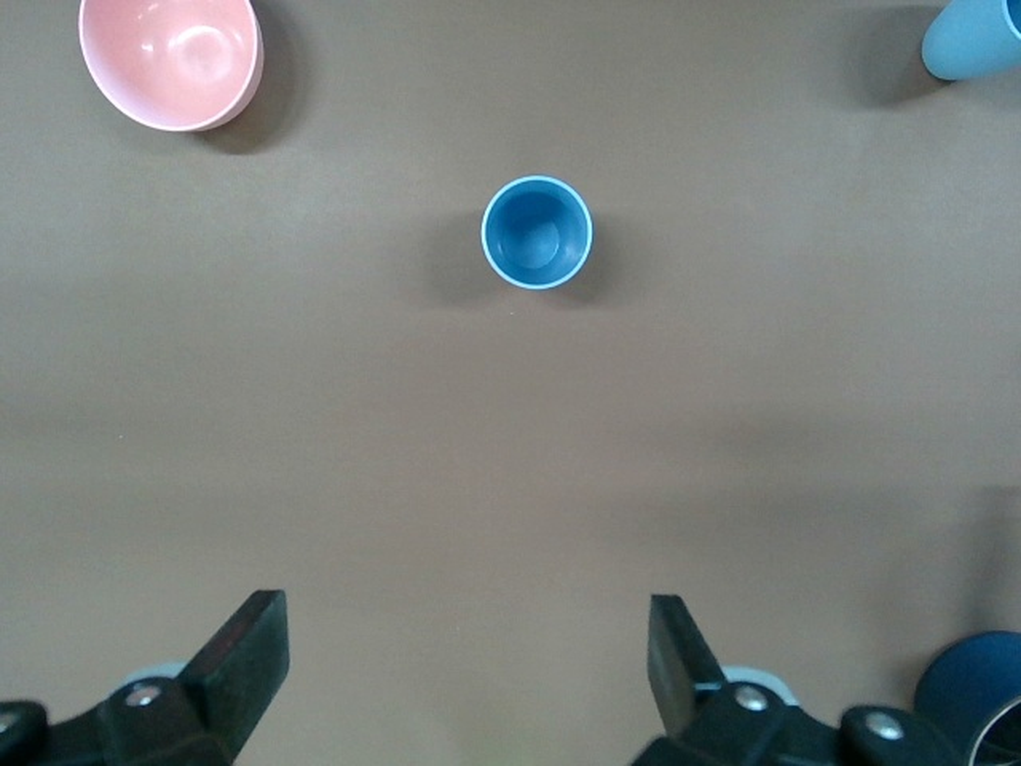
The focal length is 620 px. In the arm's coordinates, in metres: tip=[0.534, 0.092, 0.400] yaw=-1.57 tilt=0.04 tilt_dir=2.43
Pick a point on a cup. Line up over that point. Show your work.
Cup: pixel (536, 222)
Going straight down, the gripper lands at: (510, 386)
Gap right in the picture ≈ 0.025 m
Gap up in the picture ≈ 0.143 m
Picture right, in the arm's axes = (cos(yaw), sin(yaw)) = (cos(-1.57), sin(-1.57)) = (0.001, -1.000)
Picture up, in the arm's axes = (-sin(yaw), cos(yaw)) = (1.000, 0.001)
Move = gap right × picture right + gap up × picture up = 0.025 × (0.001, -1.000) + 0.143 × (1.000, 0.001) = (0.143, -0.025) m
New position = tip + move = (0.534, 0.092) + (0.143, -0.025) = (0.677, 0.067) m
Length of the move = √(0.143² + (-0.025)²) = 0.145 m
Lined up to begin with (within 0.02 m)? 0.145 ≥ 0.02, so no
